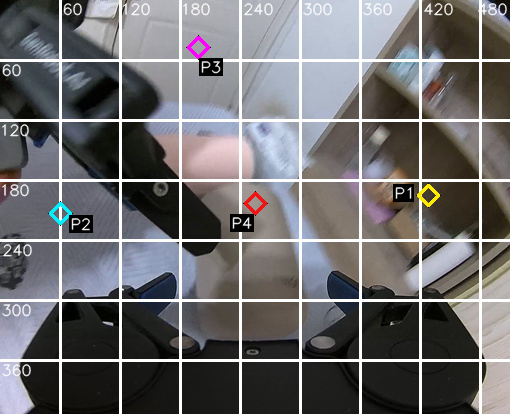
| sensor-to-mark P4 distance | 0.168 meters |
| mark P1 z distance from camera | 0.592 meters |
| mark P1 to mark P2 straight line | 0.851 meters |
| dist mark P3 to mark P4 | 1.218 meters |
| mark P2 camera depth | 0.170 meters |
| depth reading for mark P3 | 0.963 meters |
